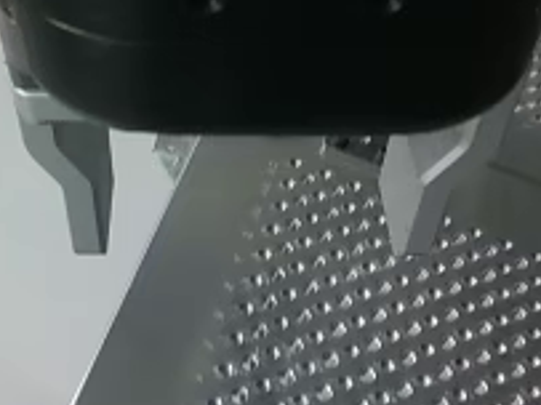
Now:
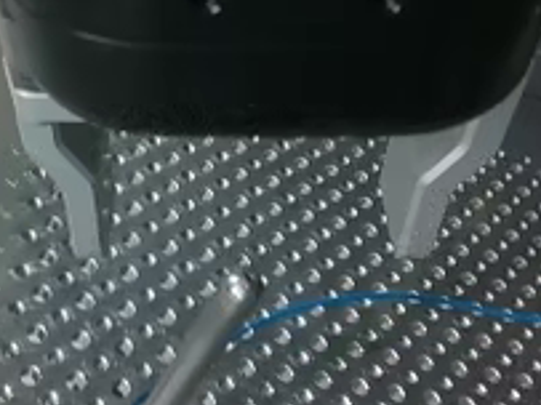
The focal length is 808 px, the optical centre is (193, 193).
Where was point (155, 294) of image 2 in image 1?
out of view
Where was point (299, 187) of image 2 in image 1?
[512, 339]
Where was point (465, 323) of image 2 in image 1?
out of view
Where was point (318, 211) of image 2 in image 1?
[529, 367]
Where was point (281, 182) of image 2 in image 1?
[493, 330]
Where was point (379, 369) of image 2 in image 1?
out of view
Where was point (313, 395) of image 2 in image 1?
out of view
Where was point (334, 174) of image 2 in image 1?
out of view
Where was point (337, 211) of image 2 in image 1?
out of view
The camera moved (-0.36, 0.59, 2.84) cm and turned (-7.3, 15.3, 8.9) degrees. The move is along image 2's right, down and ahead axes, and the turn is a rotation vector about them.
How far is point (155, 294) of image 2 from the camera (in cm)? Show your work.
Same point in image 1: out of view, so can't triangulate
Estimated depth ≈ 39.4 cm
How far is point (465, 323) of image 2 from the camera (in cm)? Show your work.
Same point in image 1: out of view, so can't triangulate
Estimated depth ≈ 45.1 cm
